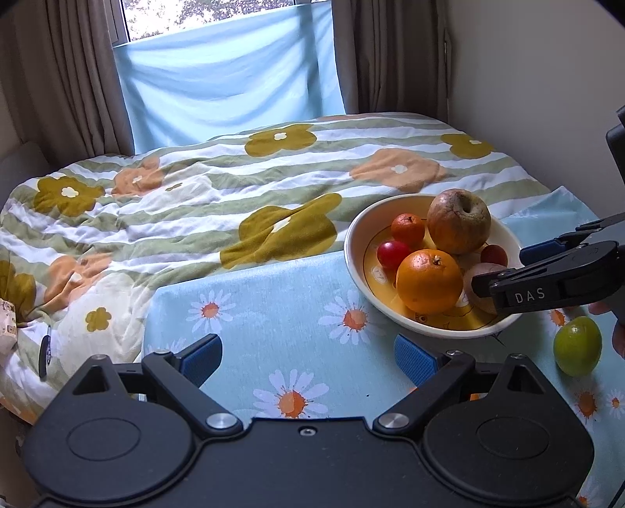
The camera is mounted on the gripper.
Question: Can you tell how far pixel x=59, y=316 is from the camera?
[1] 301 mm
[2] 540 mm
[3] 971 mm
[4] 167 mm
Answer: [2] 540 mm

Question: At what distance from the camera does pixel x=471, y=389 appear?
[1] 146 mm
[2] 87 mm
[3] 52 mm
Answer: [2] 87 mm

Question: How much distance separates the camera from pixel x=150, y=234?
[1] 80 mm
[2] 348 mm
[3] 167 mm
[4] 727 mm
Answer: [4] 727 mm

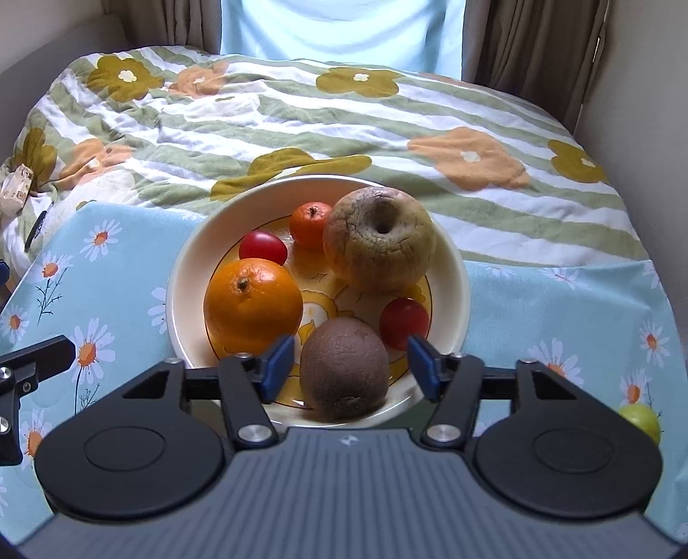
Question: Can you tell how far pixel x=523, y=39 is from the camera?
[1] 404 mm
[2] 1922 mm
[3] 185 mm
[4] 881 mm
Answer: [4] 881 mm

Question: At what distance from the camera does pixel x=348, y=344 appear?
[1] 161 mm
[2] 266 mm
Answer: [1] 161 mm

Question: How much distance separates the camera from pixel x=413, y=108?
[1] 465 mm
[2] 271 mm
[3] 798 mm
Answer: [3] 798 mm

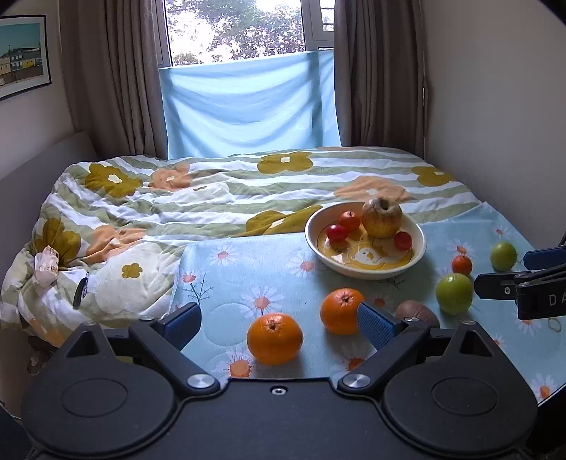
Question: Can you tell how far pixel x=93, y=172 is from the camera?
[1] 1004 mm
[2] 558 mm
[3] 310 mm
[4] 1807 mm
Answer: [1] 1004 mm

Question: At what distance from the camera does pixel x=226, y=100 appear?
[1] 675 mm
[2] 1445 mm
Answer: [2] 1445 mm

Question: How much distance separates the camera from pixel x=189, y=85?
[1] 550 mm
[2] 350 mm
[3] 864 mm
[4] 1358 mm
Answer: [4] 1358 mm

